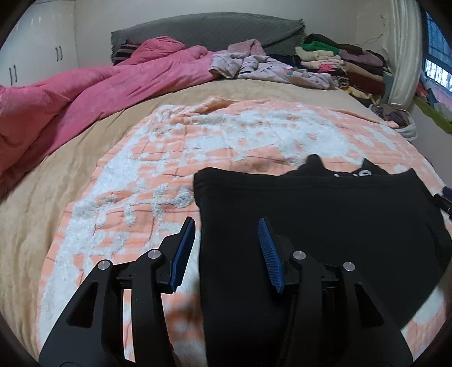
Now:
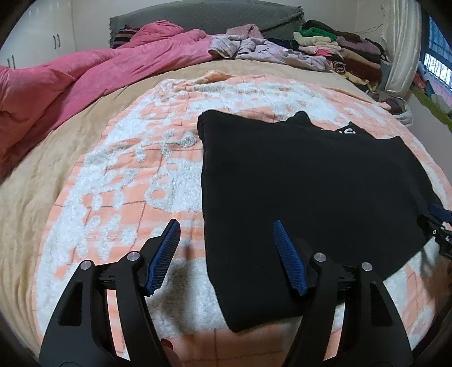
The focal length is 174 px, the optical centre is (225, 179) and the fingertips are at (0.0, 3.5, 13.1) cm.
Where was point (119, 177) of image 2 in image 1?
[109, 241]
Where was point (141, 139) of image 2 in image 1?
[131, 191]
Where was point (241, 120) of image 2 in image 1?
[244, 179]
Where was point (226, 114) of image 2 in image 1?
[227, 172]
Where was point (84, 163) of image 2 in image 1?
[73, 214]
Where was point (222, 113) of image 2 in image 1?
[222, 172]
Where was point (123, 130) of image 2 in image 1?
[114, 174]
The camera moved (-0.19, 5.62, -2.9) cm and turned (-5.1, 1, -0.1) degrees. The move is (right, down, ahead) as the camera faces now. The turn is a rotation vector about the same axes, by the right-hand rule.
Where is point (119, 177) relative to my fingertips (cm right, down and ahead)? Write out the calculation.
Match in image 1: (109, 241)
Lens distortion: too large to triangulate
Estimated depth ≈ 18.3 cm
Right of the camera ≈ -12.8 cm
Down from the camera ≈ -0.2 cm
From the fingertips = (right, down, depth) − fingertips = (-12.8, -0.2, 18.3) − (0.0, 3.5, 13.1) = (-12.8, -3.7, 5.2) cm
Would closing now pinch that exact spot? no
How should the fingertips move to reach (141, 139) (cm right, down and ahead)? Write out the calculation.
Match in image 1: (131, 191)
Lens distortion: too large to triangulate
Estimated depth ≈ 22.1 cm
Right of the camera ≈ -12.0 cm
Down from the camera ≈ -5.8 cm
From the fingertips = (right, down, depth) − fingertips = (-12.0, -5.8, 22.1) − (0.0, 3.5, 13.1) = (-12.0, -9.3, 9.0) cm
Would closing now pinch that exact spot? no
